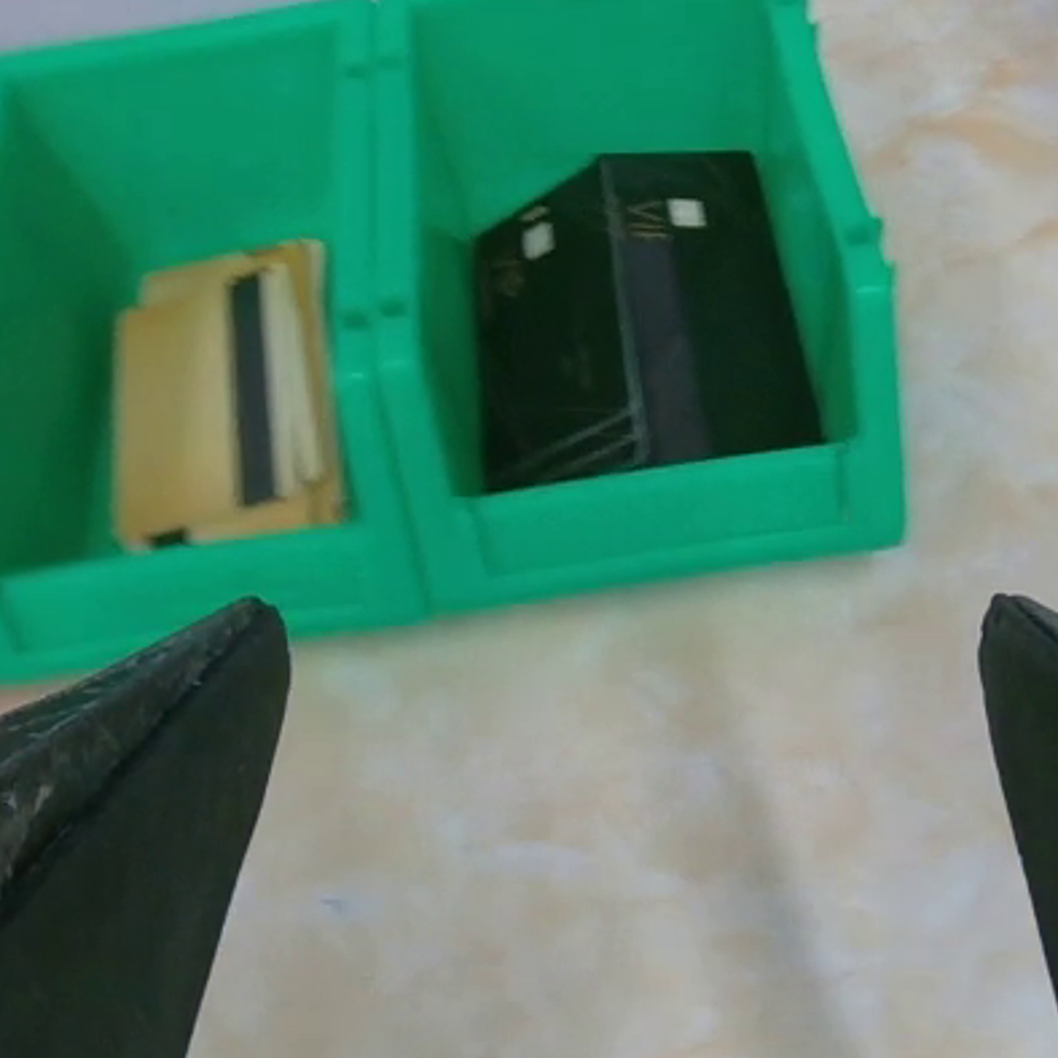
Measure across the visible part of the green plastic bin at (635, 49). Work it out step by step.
Real size ≈ 12.1 cm
Edges: (379, 303), (878, 228)
Size in the image = √((878 - 379)² + (303 - 228)²) = 505 px
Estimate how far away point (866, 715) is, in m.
0.296
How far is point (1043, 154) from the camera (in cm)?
39.0
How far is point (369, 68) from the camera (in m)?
0.324
